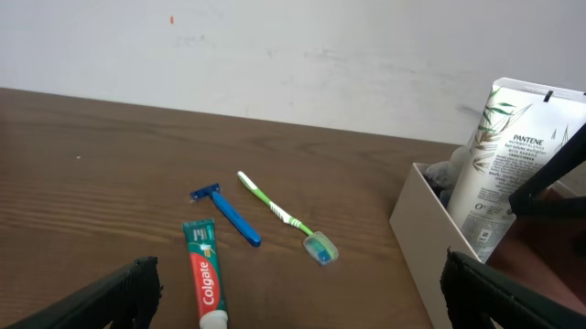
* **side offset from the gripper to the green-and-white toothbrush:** 2.4cm to the right
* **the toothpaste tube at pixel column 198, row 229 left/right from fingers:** 10.5cm to the left
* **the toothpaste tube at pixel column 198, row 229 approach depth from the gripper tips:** 18.5cm
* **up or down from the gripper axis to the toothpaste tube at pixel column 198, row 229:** down
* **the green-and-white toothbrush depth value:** 32.0cm
